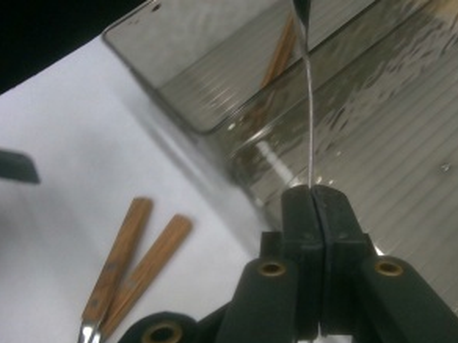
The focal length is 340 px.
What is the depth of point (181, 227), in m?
0.259
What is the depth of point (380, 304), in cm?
6.1
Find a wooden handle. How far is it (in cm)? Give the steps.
Location: (129, 235)
Edges: (91, 321), (145, 198)
Size in pixels = √((145 - 91)² + (321 - 198)²) = 134 px
True size ≈ 9.6 cm
Depth = focal length × true size / size in pixels = 340 × 9.6 / 134 = 24.4 cm
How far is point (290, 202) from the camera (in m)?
0.094
